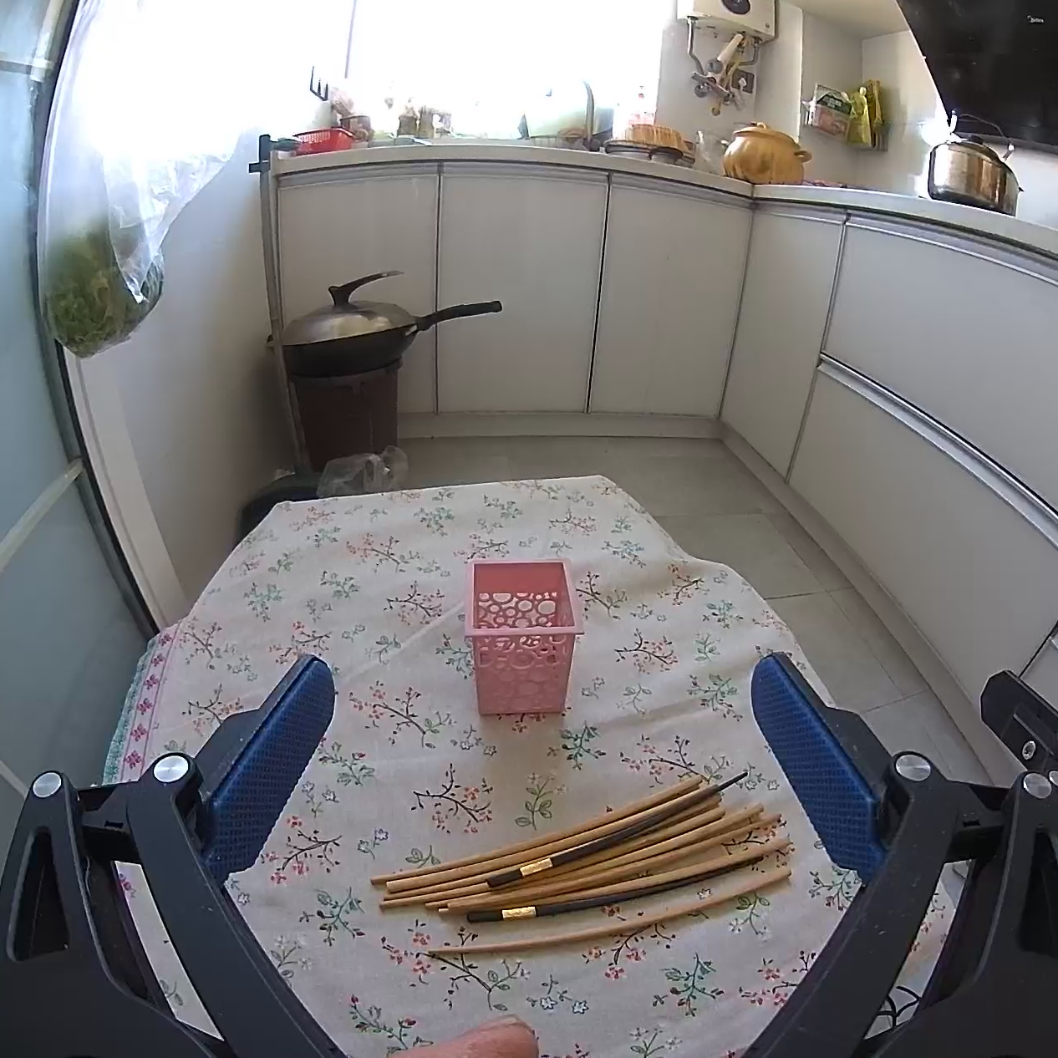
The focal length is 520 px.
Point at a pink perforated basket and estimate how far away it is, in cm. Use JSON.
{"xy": [525, 614], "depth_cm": 40.1}
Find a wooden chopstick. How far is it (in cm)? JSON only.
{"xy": [696, 780], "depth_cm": 33.2}
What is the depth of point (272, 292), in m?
0.767
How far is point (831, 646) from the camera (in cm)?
81.6
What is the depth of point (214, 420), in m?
0.802
